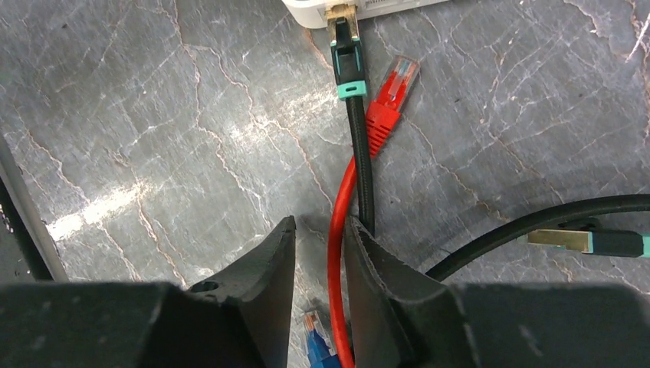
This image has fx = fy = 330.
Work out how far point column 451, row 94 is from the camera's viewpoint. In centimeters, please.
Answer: It's roughly 13.9 centimeters from the lens.
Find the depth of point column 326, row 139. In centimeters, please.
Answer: 15.1 centimeters or so.
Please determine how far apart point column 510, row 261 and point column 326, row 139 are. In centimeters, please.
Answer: Looks like 9.6 centimeters.
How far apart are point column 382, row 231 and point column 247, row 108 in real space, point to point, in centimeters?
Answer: Roughly 8.5 centimeters in a straight line.
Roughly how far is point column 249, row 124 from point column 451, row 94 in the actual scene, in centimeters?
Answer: Looks like 9.1 centimeters.
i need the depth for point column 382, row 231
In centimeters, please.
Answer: I'd estimate 15.1 centimeters.
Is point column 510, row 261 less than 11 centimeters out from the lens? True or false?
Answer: false
